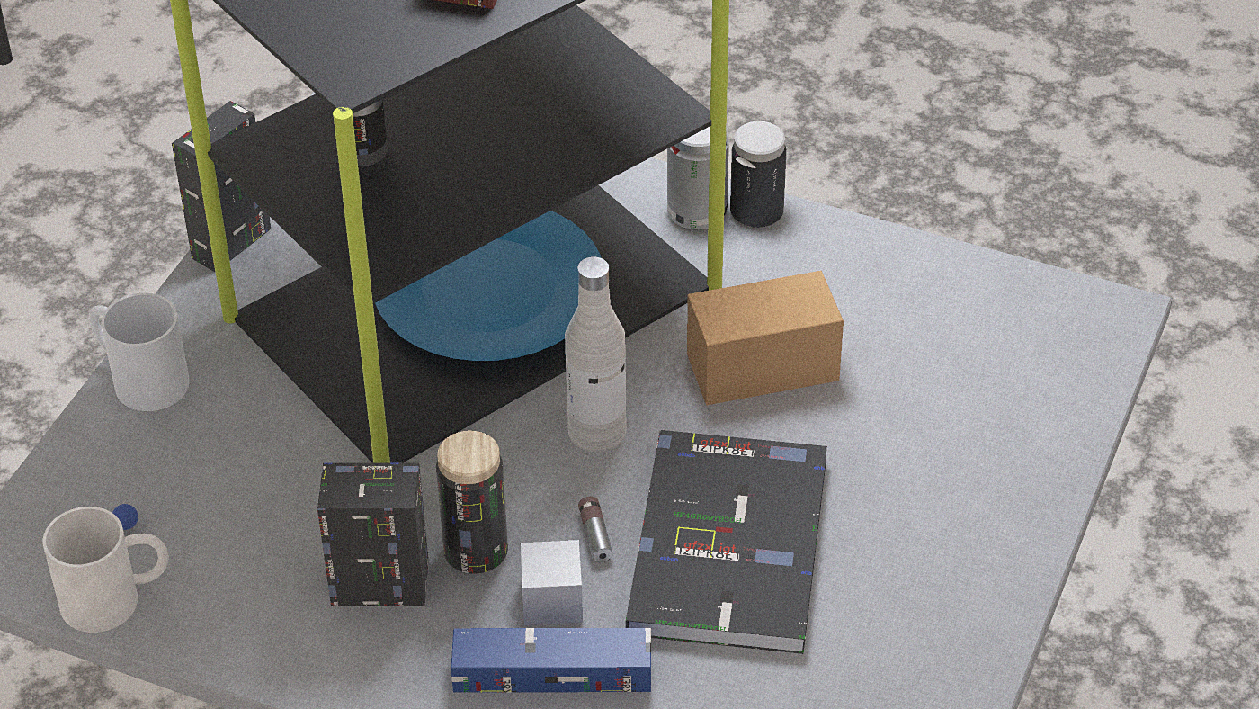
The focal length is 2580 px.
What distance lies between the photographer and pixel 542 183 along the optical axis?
8.439 feet

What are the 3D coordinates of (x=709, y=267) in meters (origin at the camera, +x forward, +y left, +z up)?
(2.784, -0.086, 0.093)

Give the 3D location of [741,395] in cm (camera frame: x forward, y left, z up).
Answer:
(269.0, -11.7, -4.3)

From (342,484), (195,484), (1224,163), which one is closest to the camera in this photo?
(342,484)

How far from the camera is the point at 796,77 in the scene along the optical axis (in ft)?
13.78

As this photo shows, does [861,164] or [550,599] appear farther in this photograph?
[861,164]

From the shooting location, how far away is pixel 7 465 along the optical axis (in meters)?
3.61

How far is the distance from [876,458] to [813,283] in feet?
0.64

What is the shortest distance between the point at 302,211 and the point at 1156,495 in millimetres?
1496

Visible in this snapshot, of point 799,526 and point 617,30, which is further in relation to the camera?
point 617,30

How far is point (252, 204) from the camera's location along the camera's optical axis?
9.298 ft

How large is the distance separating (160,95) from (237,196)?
1.44m

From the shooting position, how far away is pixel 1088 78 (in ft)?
13.76

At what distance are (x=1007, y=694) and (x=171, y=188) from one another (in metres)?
2.01

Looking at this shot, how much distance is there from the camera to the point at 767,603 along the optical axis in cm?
247.4

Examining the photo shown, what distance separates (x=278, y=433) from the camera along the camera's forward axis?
266.6cm

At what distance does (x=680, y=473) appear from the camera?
2592mm
